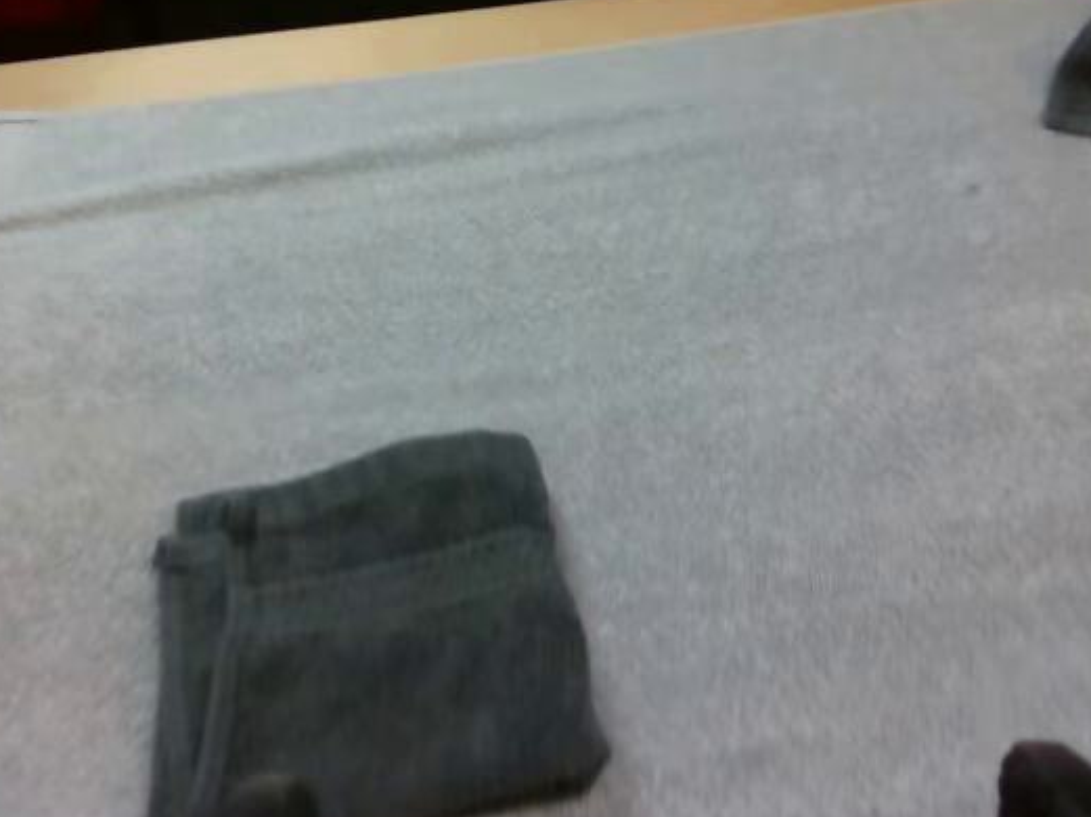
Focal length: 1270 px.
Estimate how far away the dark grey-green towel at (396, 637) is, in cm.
39.3
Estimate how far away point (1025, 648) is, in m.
0.424
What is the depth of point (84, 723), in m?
0.398
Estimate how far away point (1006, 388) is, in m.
0.502
